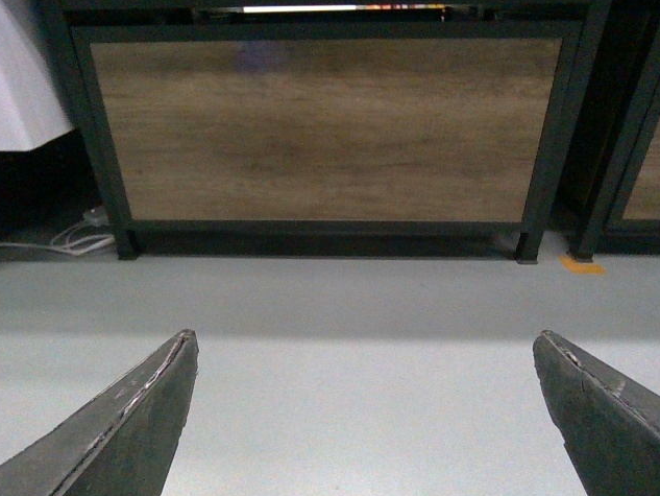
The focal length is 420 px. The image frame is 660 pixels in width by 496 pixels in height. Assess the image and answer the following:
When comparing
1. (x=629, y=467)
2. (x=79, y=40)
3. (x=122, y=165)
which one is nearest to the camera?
(x=629, y=467)

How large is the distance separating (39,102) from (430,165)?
2.811 ft

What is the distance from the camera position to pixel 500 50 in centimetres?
84.1

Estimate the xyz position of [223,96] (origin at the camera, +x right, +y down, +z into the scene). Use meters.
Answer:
(-0.231, -0.328, 0.898)

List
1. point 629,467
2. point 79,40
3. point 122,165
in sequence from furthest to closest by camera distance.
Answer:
point 122,165 > point 79,40 > point 629,467

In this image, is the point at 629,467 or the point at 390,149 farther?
the point at 390,149

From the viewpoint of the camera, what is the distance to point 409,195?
100.0 centimetres

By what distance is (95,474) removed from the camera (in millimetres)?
63

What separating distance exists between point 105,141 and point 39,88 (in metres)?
0.156

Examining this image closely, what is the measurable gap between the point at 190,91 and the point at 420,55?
49.3 cm

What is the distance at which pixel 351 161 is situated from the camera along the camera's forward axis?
961 mm

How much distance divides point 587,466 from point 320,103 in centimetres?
89.2

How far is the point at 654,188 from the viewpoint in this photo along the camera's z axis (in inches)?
38.94

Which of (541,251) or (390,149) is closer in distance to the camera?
(390,149)

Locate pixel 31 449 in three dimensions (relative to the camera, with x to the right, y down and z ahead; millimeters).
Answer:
(-46, 31, 63)

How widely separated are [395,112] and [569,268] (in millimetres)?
587

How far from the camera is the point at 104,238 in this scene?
1.214 m

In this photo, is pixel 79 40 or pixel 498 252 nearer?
pixel 79 40

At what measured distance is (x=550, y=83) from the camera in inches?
33.66

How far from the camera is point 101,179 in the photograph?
3.299 ft

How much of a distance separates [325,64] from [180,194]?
1.536 feet

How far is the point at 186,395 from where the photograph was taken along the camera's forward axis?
0.303 feet

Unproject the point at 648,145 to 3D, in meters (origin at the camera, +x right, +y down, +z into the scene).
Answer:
(0.713, -0.229, 0.927)
